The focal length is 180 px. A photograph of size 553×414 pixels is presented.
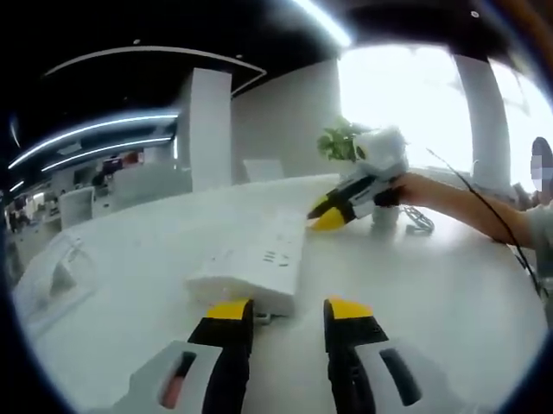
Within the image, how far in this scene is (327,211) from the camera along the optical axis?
27.2 cm

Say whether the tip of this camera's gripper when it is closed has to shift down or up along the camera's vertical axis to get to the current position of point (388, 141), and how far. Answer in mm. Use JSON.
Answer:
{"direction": "up", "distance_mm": 154}

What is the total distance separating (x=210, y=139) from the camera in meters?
2.309

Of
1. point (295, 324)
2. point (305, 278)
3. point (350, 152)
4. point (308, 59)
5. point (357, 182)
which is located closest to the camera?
point (295, 324)

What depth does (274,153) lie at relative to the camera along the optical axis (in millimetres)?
2812

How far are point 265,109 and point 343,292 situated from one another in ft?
10.364

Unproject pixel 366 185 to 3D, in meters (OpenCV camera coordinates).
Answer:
(0.131, -0.047, 0.268)

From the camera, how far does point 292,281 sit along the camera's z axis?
12.5cm

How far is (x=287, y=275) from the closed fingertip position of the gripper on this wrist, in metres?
0.010

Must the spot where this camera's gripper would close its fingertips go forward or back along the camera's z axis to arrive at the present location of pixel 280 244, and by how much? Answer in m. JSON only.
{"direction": "forward", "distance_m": 0.053}

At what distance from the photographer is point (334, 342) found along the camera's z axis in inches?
2.61

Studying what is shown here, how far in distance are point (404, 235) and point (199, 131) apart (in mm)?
2641

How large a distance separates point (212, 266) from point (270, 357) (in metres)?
0.077

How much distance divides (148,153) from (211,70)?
92.44 inches

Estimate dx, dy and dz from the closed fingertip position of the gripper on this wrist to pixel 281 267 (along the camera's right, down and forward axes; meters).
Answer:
(0.000, -0.010, 0.013)

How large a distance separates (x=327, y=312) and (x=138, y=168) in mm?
1085

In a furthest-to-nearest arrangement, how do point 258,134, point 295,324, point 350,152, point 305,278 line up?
point 258,134, point 350,152, point 305,278, point 295,324

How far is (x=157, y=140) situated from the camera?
3092 mm

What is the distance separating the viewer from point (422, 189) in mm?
236

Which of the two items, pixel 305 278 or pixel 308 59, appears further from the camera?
pixel 308 59

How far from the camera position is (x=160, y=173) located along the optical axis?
2.680ft

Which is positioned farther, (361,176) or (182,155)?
(182,155)

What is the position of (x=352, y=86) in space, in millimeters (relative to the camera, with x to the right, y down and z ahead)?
(883, -1680, 1827)

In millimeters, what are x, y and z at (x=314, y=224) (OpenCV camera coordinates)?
(47, 15, 287)

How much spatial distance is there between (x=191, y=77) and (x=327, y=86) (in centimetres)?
197.3

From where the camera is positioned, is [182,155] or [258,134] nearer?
[182,155]

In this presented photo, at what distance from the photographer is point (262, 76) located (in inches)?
98.49
